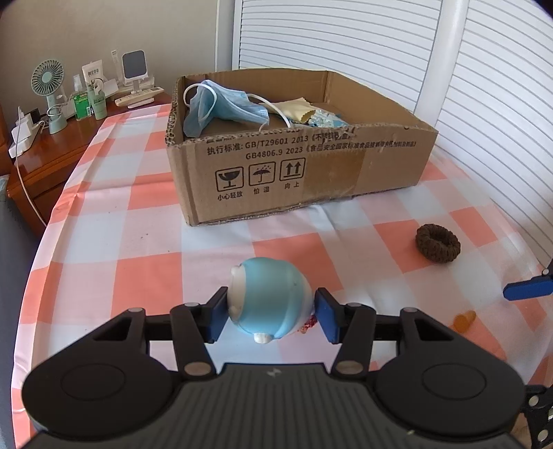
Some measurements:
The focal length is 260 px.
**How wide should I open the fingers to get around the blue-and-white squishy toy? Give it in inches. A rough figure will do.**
2 in

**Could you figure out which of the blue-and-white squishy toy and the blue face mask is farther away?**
The blue face mask

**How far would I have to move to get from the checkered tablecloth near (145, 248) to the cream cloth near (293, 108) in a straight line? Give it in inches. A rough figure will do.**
10 in

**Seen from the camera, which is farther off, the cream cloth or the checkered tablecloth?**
The cream cloth

